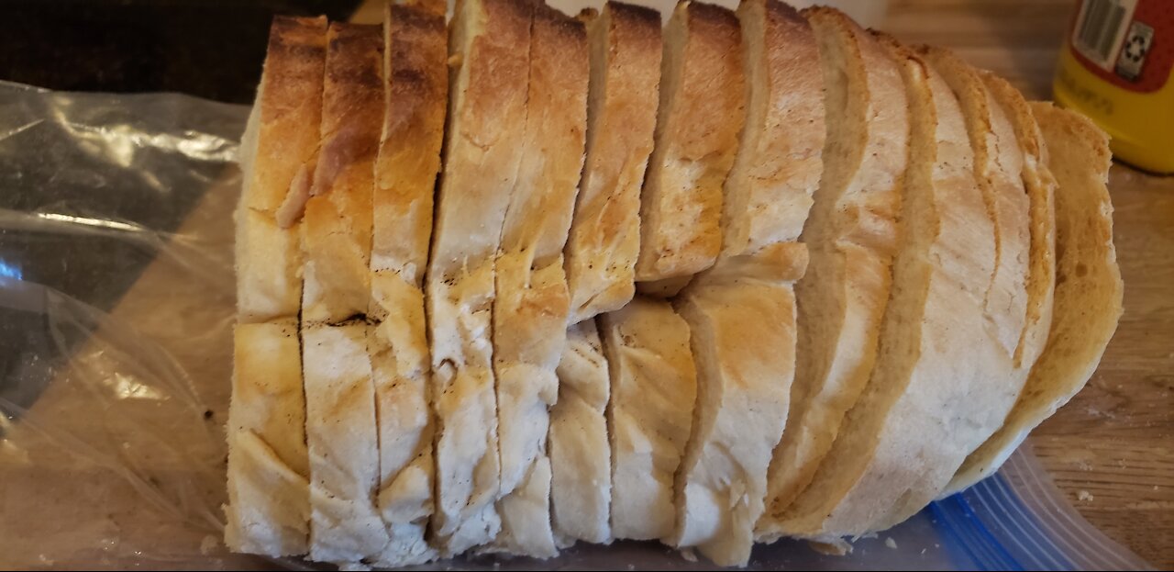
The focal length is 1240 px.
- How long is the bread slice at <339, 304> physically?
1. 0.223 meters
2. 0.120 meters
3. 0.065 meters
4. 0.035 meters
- 2
